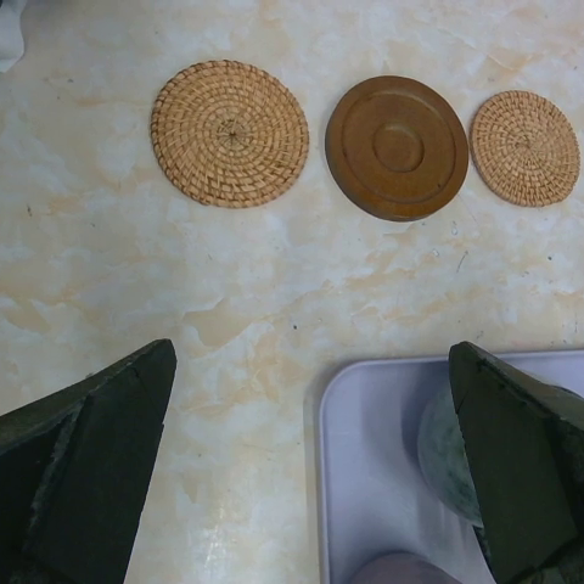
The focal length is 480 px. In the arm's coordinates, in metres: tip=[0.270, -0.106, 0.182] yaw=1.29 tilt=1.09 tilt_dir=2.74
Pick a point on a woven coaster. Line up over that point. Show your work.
Woven coaster: pixel (228, 127)
Where the gripper would land: (258, 373)
Offset right in the image ≈ -0.026 m
Offset up in the image ≈ 0.164 m
Image right, in the arm's axes = (cos(yaw), sin(yaw)) = (cos(1.29), sin(1.29)) = (0.277, 0.961)
Image up, in the arm's axes = (-sin(yaw), cos(yaw)) = (-0.961, 0.277)
Move = offset right × image right + offset up × image up = -0.026 × (0.277, 0.961) + 0.164 × (-0.961, 0.277) = (-0.165, 0.020) m
Goal = tip + move = (0.270, -0.106) + (-0.165, 0.020) = (0.105, -0.086) m
Distance to move = √((-0.165)² + 0.020²) = 0.166 m
Lined up before moving (within 0.02 m)? 0.166 ≥ 0.02, so no
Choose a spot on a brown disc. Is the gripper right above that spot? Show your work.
Brown disc: pixel (396, 145)
Where the gripper would land: (258, 373)
Offset right in the image ≈ 0.095 m
Offset up in the image ≈ 0.165 m
Image right, in the arm's axes = (cos(yaw), sin(yaw)) = (cos(1.29), sin(1.29)) = (0.277, 0.961)
Image up, in the arm's axes = (-sin(yaw), cos(yaw)) = (-0.961, 0.277)
Move = offset right × image right + offset up × image up = 0.095 × (0.277, 0.961) + 0.165 × (-0.961, 0.277) = (-0.132, 0.137) m
Goal = tip + move = (0.270, -0.106) + (-0.132, 0.137) = (0.138, 0.031) m
Distance to move = √((-0.132)² + 0.137²) = 0.190 m
Lined up (within 0.02 m)? 0.190 ≥ 0.02, so no
